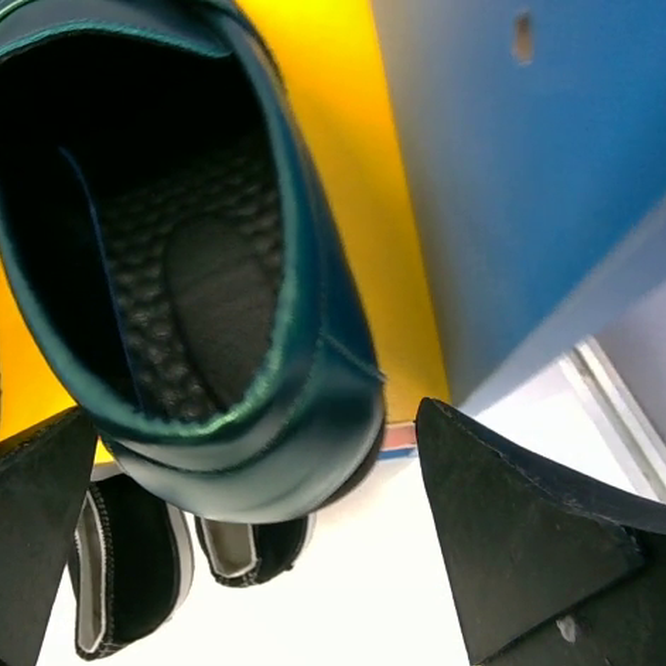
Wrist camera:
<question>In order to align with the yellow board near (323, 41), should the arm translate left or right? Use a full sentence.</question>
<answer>To reach the yellow board near (323, 41), the hand has to go right.</answer>
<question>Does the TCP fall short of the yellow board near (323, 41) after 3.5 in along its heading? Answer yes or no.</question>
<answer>yes</answer>
